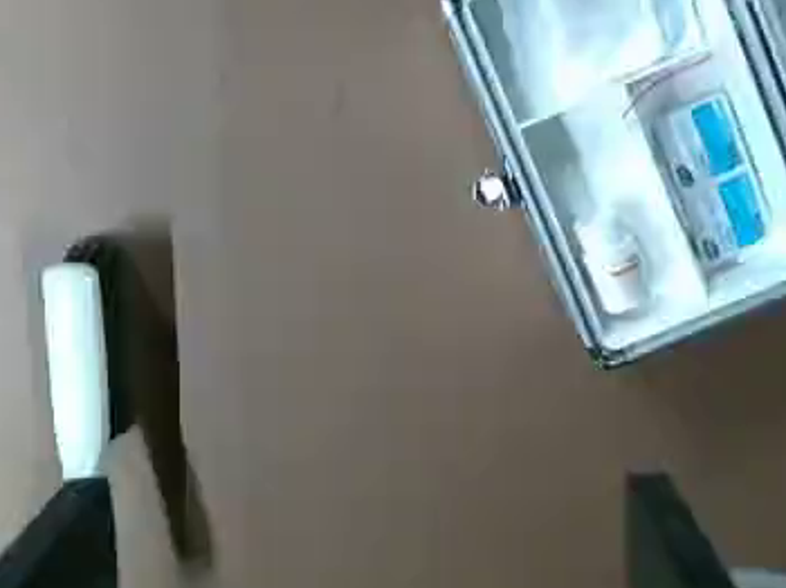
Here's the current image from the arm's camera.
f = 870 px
Prompt: The distance from the gripper fingertips to the blue-and-white pack at (713, 180) is what? Measure in centimetres.
Response: ~42.4 centimeters

Prompt: I need to line up with the small white bottle at (607, 261). How far sideways? Measure in centimetres.
Response: Right by 11.7 centimeters

Prompt: Going 70 centimeters along the direction the fingers point: short of the small white bottle at (607, 261) still?
Response: No

